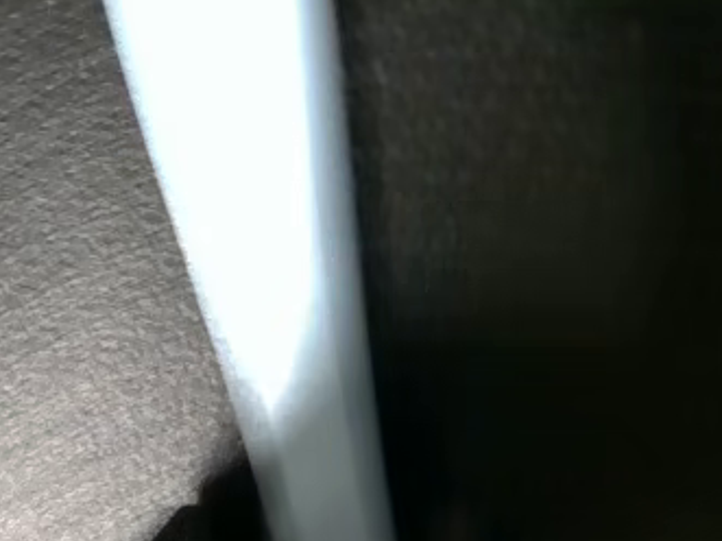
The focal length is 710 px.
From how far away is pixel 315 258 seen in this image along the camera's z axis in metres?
0.087

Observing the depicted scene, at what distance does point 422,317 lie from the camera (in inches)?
3.55

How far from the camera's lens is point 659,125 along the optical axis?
0.290 feet

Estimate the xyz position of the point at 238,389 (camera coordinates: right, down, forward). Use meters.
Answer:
(-0.015, 0.015, 0.088)

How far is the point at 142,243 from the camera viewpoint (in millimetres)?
88

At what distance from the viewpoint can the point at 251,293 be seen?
0.285 ft

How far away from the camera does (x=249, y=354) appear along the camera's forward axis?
0.287ft

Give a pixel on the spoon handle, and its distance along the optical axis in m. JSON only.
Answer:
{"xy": [241, 241], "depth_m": 0.086}

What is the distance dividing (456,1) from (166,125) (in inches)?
1.46

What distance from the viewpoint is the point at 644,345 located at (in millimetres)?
93

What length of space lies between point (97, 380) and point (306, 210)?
37 millimetres

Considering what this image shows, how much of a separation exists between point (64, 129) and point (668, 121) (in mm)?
75

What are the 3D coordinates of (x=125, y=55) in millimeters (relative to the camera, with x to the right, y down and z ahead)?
(-28, -26, 84)

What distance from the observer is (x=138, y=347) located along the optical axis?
9.0 centimetres

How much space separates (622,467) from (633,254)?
0.092ft
